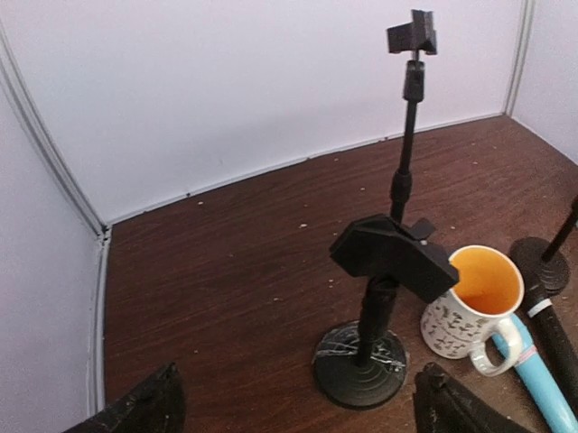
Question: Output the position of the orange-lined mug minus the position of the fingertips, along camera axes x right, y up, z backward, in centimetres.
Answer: (16.0, -2.6, -14.6)

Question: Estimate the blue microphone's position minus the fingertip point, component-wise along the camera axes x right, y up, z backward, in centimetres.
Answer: (27.4, -11.4, -16.5)

